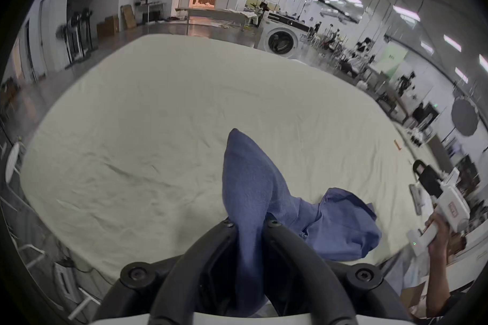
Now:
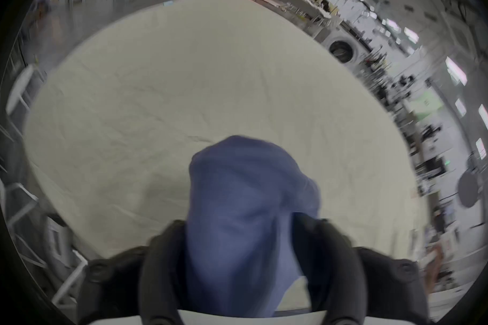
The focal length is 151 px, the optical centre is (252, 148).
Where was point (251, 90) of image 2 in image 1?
[139, 112]
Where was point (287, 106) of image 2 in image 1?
[172, 111]
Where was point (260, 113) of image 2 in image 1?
[143, 127]
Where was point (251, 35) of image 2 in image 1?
[154, 66]
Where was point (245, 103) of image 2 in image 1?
[131, 124]
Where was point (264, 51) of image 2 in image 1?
[162, 75]
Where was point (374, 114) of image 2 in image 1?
[316, 83]
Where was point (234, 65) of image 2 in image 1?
[129, 99]
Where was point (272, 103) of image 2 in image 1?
[156, 115]
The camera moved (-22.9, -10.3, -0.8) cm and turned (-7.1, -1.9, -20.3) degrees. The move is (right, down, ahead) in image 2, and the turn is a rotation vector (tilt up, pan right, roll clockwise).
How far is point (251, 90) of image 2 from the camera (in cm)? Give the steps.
Match in image 1: (139, 112)
Lens distortion: too large to triangulate
Depth by eye: about 31.8 cm
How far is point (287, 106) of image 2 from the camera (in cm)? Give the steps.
Match in image 1: (172, 111)
Lens distortion: too large to triangulate
Depth by eye: about 35.0 cm
